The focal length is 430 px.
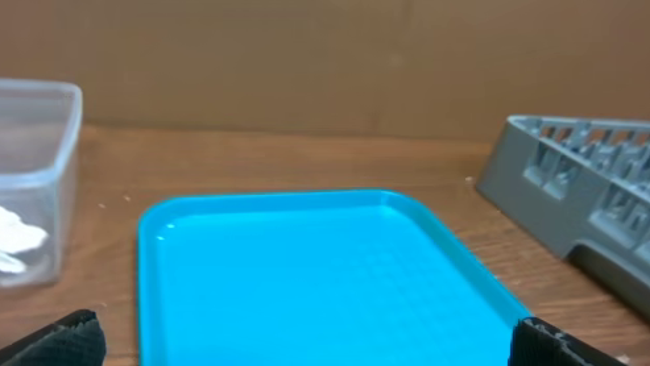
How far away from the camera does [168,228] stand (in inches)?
15.21

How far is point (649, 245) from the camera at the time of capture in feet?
1.360

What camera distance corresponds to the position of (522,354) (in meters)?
0.093

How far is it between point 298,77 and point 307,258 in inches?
11.90

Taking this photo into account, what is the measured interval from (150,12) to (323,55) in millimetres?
228

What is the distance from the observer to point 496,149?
1.855 ft

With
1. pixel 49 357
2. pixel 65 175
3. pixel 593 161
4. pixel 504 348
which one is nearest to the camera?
pixel 49 357

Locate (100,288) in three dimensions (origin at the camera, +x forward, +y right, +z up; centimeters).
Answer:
(31.3, -16.8, -7.9)

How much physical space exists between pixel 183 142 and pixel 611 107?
79.8 centimetres

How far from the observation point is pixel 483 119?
749 millimetres

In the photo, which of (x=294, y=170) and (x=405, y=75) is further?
(x=405, y=75)

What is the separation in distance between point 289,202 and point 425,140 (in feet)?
1.165

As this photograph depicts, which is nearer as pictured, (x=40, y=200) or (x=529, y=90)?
(x=40, y=200)

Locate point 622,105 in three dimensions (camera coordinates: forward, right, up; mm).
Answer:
(850, 581, 151)

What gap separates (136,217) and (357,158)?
1.036 ft

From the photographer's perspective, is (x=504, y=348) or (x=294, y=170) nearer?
(x=504, y=348)

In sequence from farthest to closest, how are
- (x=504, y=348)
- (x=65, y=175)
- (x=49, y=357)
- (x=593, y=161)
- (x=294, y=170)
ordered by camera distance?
(x=593, y=161) > (x=294, y=170) > (x=504, y=348) > (x=65, y=175) > (x=49, y=357)

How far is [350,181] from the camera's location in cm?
54.3

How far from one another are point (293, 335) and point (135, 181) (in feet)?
0.824

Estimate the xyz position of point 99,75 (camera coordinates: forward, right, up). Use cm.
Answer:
(51.2, -27.7, 13.2)

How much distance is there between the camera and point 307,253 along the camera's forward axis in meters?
0.398

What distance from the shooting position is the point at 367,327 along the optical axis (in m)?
0.333

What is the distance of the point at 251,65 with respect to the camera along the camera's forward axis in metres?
0.568
